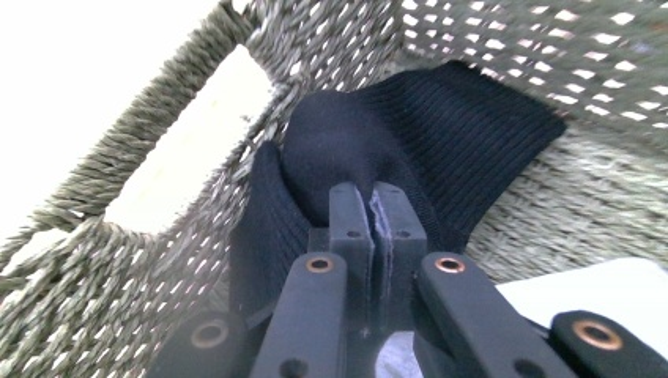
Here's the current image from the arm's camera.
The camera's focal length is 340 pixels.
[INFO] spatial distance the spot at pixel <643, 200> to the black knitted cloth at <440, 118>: 9.5 centimeters
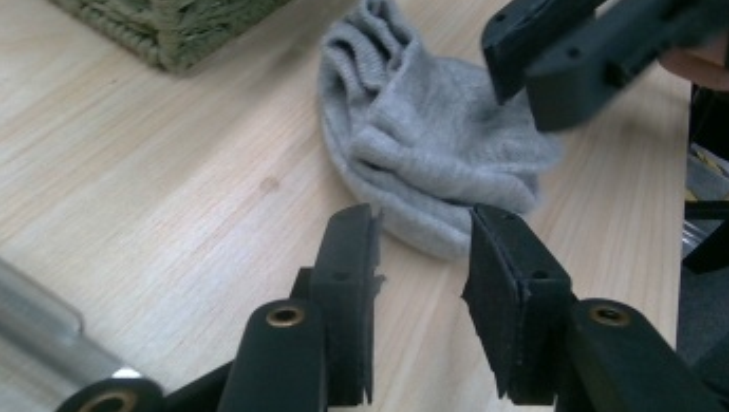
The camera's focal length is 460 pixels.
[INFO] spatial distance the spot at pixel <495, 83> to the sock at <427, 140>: 2.5 centimeters
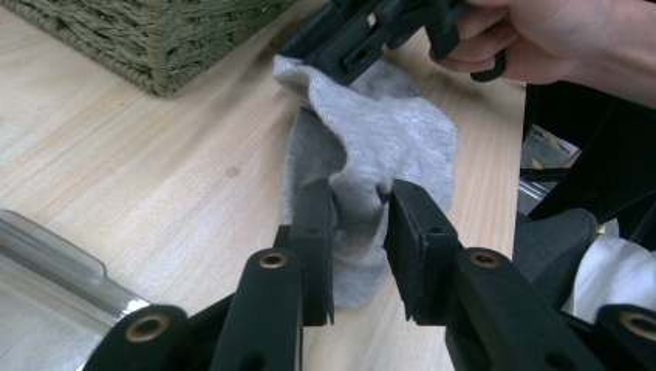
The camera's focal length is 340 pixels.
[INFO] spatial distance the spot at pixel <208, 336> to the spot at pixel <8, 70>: 16.7 centimeters
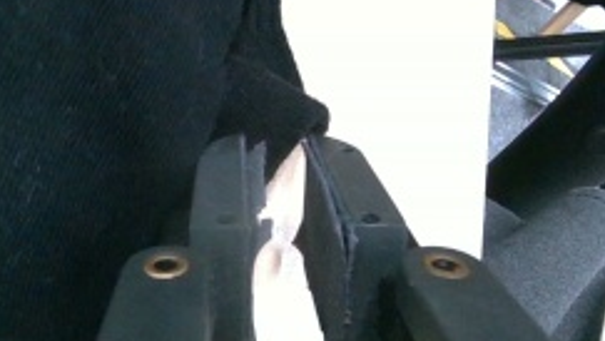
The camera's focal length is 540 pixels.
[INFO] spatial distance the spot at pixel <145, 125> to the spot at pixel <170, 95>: 1.1 centimeters
